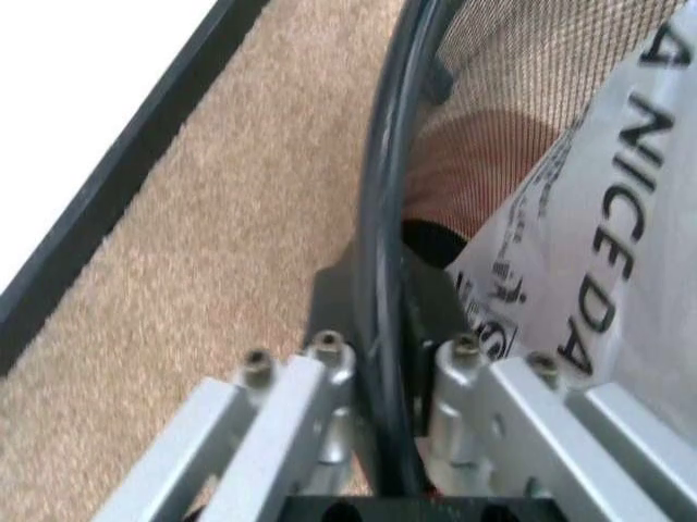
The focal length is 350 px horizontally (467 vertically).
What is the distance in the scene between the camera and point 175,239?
1.084 ft

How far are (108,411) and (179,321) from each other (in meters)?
0.081

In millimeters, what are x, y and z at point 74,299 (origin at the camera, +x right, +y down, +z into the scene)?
(-245, 24, 312)

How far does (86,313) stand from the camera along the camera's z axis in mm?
312

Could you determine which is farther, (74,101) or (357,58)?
(357,58)

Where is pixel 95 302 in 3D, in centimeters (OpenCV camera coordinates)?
(-22.8, 2.7, 31.4)

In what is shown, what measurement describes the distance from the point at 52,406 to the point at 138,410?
71 millimetres

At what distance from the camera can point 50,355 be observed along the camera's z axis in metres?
0.304

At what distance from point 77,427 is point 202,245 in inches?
6.14

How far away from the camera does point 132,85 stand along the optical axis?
0.280 m

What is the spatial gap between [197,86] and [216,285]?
143 millimetres

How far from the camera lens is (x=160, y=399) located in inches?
12.28

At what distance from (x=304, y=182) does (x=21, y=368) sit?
276 mm

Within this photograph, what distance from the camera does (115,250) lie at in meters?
0.322

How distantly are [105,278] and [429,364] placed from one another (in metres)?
0.331

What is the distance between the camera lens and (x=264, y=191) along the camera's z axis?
1.136ft

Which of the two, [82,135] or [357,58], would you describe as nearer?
[82,135]

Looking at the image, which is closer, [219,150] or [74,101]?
[74,101]

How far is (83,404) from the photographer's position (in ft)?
0.994

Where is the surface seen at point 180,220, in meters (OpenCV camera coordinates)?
(-0.159, -0.031, 0.333)

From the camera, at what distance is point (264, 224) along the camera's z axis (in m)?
0.343
